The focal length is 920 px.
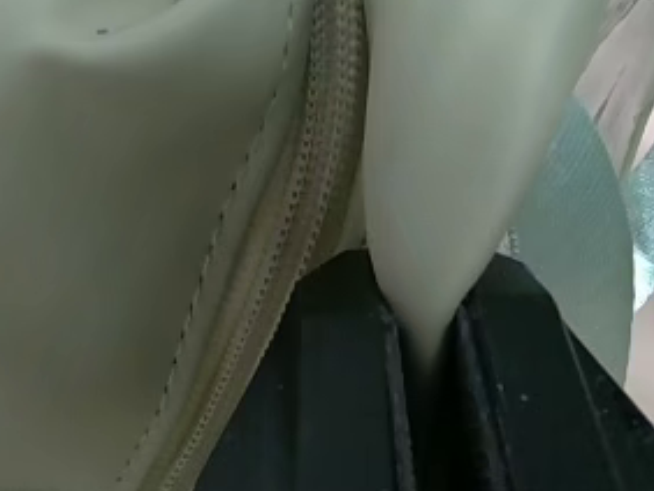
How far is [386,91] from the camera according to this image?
84mm

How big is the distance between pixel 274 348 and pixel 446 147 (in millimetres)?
23

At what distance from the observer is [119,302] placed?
3.91 inches

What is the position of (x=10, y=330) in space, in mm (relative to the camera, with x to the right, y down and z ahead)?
(-34, 9, 100)

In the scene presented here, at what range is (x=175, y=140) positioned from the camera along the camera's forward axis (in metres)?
0.093

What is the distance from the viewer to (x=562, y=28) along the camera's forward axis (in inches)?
3.19

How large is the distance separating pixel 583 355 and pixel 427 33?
32mm

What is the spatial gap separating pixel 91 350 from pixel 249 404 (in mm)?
40

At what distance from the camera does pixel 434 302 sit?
77 millimetres

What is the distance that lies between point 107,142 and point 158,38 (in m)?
0.012

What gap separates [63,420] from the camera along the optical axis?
0.105 metres

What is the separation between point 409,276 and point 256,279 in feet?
0.077

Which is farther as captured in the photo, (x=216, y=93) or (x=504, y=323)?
(x=216, y=93)

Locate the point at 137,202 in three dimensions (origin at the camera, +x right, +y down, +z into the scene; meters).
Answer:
(-0.019, -0.004, 0.095)

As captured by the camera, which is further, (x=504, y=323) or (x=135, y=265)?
(x=135, y=265)

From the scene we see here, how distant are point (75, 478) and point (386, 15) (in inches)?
2.53

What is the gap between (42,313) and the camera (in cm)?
10.0

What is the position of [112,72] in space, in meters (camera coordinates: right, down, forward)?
(-0.021, -0.017, 0.090)

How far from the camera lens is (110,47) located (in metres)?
0.090

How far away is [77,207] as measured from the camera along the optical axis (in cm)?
9.5
